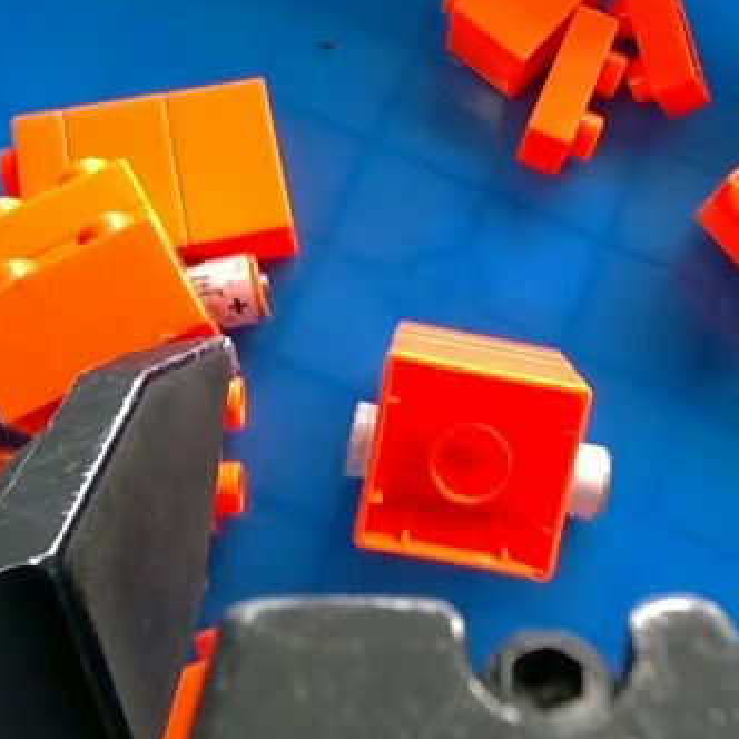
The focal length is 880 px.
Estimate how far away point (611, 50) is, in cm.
17.6
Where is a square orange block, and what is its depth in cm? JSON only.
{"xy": [473, 450], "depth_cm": 13.3}
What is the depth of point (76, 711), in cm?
6.7
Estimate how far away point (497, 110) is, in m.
0.180
